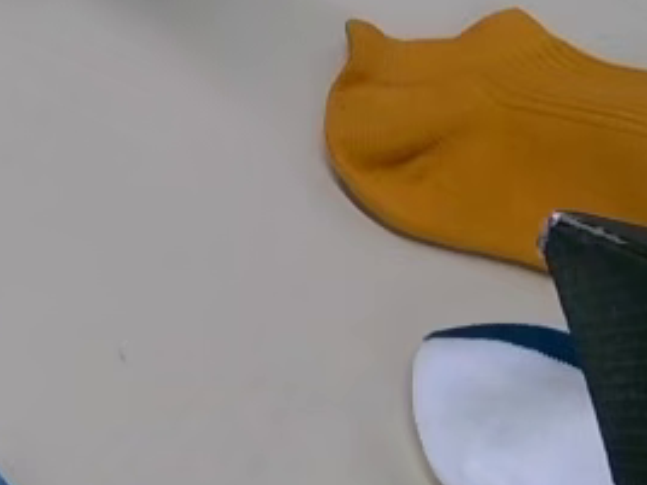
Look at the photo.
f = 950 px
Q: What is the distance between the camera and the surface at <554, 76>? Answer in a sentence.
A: It's roughly 30.1 cm from the lens.
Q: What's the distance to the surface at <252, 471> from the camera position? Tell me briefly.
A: 21.7 cm, roughly.
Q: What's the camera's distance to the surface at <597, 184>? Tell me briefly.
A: Maybe 27.8 cm.
